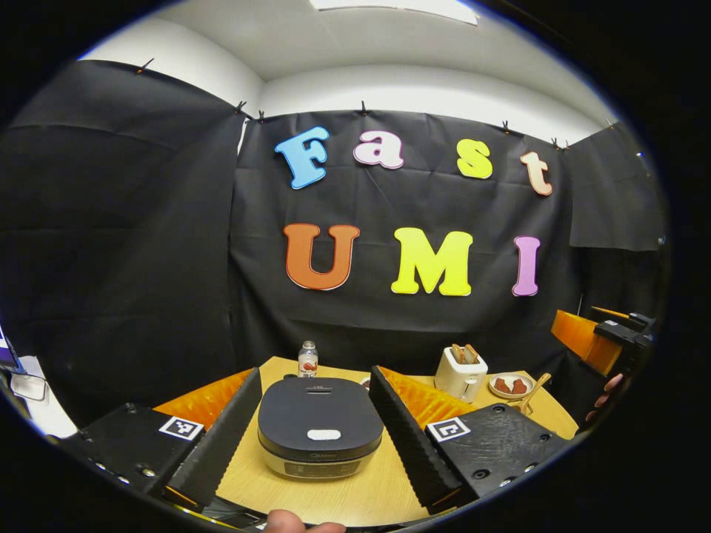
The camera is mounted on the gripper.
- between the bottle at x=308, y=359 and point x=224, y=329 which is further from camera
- point x=224, y=329
